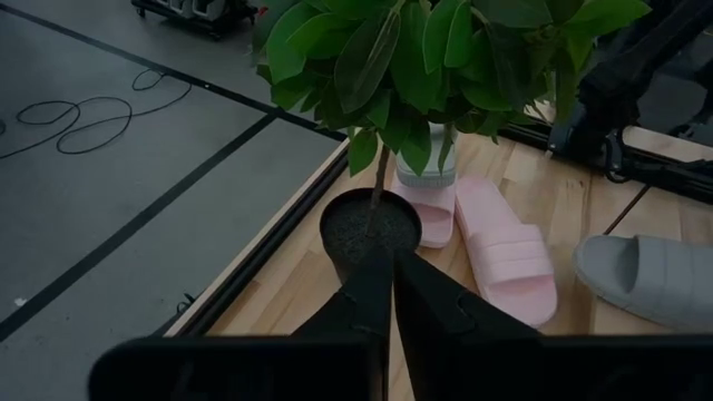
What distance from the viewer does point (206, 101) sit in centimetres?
233.6

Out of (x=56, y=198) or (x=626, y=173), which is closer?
(x=626, y=173)

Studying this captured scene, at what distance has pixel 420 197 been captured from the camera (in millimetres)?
525

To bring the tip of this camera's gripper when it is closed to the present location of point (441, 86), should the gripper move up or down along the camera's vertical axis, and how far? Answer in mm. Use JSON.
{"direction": "up", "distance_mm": 74}

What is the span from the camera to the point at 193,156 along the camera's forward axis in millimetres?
1976

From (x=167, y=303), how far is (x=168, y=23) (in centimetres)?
272.1

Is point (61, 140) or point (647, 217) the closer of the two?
point (647, 217)

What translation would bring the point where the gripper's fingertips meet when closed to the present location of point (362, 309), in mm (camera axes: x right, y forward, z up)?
(-9, -43, 0)

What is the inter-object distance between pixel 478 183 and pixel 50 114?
2685 millimetres

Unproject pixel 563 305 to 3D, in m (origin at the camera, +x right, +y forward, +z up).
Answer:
(0.270, 0.474, -0.135)

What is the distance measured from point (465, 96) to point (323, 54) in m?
0.07

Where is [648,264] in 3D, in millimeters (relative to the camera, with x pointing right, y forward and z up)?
(329, 405, -69)

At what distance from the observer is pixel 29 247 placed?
1551 millimetres

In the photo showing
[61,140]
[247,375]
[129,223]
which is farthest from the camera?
[61,140]

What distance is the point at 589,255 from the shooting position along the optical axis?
44.3 centimetres

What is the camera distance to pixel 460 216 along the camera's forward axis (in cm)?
54.9

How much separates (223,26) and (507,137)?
3.01 meters

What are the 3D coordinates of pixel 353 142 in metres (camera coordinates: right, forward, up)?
(-0.004, 0.251, 0.043)

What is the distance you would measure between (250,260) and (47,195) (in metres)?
1.88

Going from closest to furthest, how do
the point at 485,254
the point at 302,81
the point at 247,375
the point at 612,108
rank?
the point at 247,375 < the point at 302,81 < the point at 485,254 < the point at 612,108

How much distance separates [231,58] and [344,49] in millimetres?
2944

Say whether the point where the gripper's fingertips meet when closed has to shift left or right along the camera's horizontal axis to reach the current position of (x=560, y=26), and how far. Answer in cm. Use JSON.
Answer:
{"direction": "right", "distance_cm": 8.6}

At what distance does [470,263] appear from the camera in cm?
50.6

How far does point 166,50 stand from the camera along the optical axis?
2.77 m

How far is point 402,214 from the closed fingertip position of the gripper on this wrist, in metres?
0.35

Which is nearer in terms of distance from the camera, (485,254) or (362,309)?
(362,309)

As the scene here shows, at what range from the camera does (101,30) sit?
295.8 cm
